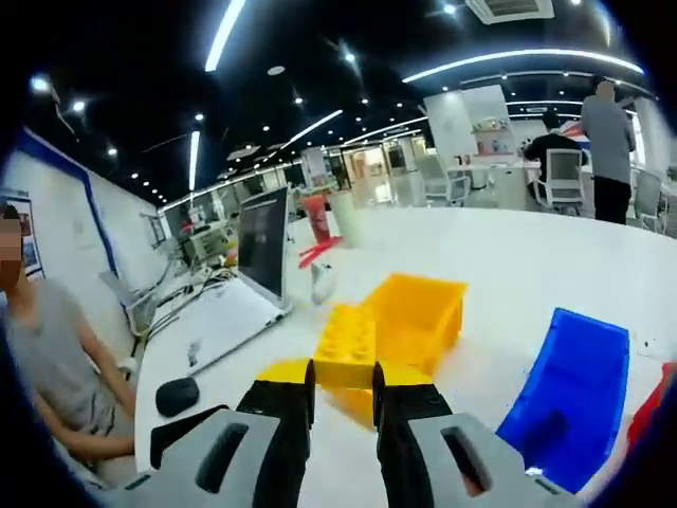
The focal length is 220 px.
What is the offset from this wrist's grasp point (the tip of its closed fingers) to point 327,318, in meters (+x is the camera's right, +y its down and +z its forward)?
(-0.039, 0.057, 0.265)

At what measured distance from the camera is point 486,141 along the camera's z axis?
2.682m

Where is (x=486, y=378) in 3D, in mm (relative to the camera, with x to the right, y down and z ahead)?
(164, 140, 188)

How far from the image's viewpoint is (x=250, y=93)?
2.488 m

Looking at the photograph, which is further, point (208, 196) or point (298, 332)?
point (208, 196)

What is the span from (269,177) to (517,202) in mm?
5026

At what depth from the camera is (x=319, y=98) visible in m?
3.311

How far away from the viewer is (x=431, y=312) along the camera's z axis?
273 mm

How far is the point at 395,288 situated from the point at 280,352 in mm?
209

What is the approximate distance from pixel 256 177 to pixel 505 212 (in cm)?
529.6

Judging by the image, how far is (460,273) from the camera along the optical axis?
40.2 cm

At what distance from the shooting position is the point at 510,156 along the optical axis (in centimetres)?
246.1

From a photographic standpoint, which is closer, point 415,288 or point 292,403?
point 292,403

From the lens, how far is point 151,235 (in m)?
4.117

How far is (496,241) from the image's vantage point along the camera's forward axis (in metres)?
0.472

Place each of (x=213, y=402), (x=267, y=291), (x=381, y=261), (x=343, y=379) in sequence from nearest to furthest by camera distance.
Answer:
(x=343, y=379) < (x=213, y=402) < (x=267, y=291) < (x=381, y=261)

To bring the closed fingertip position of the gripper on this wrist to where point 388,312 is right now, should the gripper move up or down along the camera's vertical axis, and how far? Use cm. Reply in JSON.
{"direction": "down", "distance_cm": 2.5}

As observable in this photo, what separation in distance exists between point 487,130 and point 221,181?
5.772m

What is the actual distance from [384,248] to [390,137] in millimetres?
4814

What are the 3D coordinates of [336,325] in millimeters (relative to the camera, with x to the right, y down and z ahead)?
(-4, 44, 136)

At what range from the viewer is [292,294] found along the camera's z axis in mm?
511

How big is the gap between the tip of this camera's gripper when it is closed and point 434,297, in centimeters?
17.6

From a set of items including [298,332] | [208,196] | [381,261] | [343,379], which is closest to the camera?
[343,379]

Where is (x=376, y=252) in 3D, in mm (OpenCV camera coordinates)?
(92, -10, 614)

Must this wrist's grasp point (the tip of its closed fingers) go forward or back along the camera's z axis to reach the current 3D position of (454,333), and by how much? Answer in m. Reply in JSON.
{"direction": "forward", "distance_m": 0.110}

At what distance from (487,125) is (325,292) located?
12.512 feet

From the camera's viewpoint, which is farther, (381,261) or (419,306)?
(381,261)
